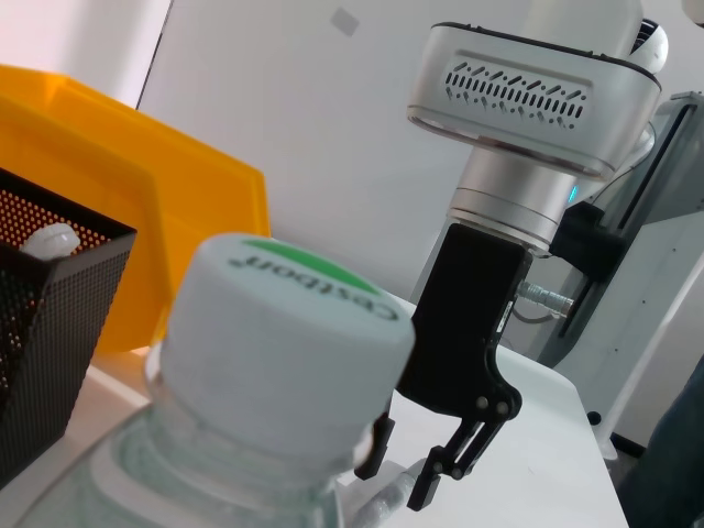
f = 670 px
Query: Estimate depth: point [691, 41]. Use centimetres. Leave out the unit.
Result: 224.4
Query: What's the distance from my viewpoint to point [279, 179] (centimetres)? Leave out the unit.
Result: 81.8
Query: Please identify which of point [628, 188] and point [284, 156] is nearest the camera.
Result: point [284, 156]
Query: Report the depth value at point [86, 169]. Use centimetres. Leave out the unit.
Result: 36.7
